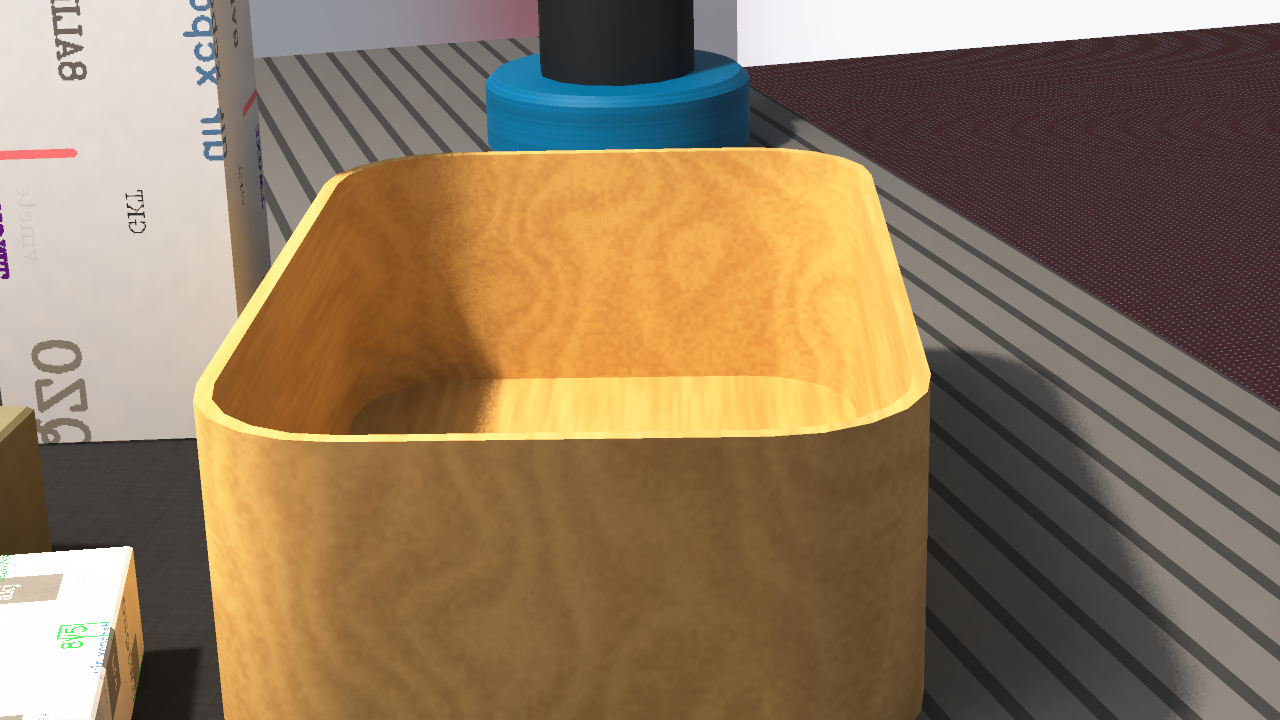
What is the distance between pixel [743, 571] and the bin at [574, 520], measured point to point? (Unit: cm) About 4cm
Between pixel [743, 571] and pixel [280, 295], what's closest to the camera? Pixel [743, 571]
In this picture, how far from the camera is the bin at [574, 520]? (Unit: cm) About 44cm
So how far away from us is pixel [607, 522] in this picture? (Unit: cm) About 44cm
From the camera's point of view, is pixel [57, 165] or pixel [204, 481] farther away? Pixel [57, 165]
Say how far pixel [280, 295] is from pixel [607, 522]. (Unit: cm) About 14cm
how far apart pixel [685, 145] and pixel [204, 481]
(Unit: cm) About 49cm
